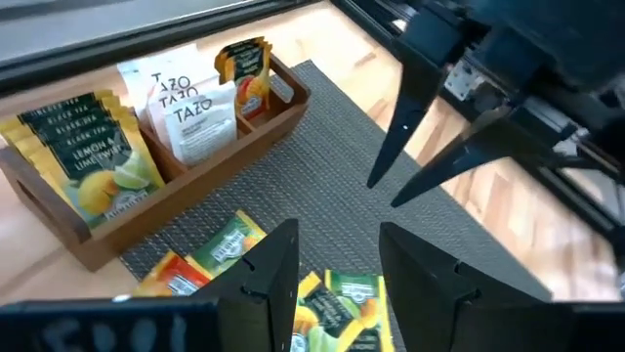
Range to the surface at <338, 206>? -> Roughly 35.0 cm.
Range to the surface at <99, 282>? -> Roughly 22.0 cm.
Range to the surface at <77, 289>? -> Roughly 21.3 cm.
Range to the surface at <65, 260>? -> Roughly 21.8 cm.
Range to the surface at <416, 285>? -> Roughly 7.8 cm.
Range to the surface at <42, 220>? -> Roughly 22.4 cm.
